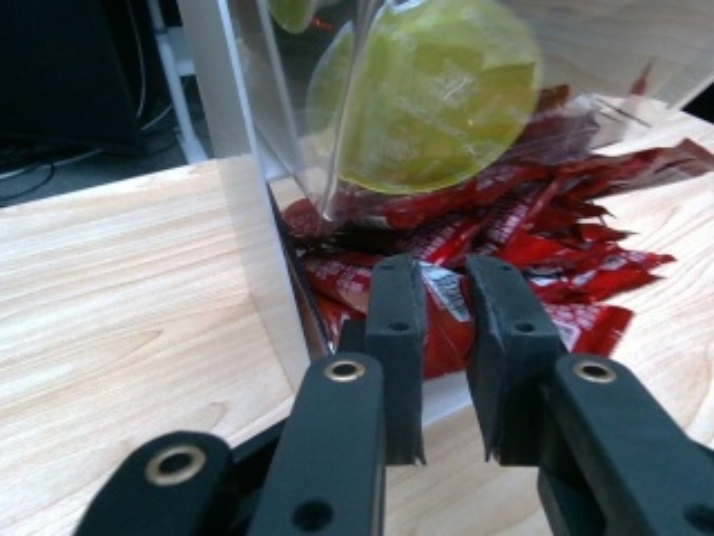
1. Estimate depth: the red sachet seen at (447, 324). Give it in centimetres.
About 11.1 cm
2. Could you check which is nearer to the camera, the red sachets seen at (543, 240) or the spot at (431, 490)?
The red sachets seen at (543, 240)
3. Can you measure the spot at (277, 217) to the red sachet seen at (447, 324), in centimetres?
About 6.4 cm
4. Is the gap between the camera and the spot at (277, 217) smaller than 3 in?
Nope
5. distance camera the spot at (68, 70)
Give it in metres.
About 1.335 m
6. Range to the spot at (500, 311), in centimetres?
About 8.6 cm
